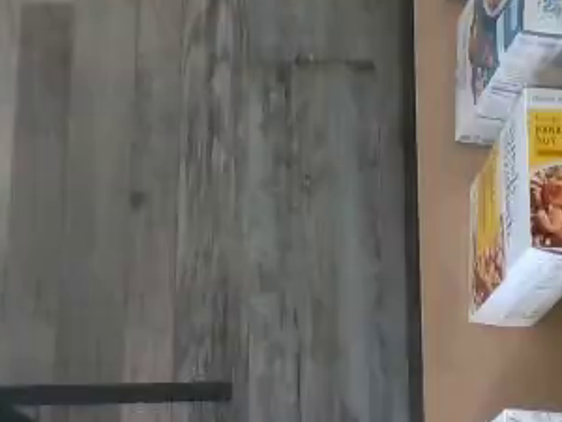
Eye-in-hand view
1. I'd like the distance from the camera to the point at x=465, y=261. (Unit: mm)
1029 millimeters
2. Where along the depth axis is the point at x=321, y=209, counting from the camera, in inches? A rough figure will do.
44 inches
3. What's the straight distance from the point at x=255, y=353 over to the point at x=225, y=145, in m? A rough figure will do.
0.22 meters
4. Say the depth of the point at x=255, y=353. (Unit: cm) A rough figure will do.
107 centimeters
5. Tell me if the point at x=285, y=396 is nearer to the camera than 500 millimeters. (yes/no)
no
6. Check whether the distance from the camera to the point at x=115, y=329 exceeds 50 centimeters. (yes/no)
yes
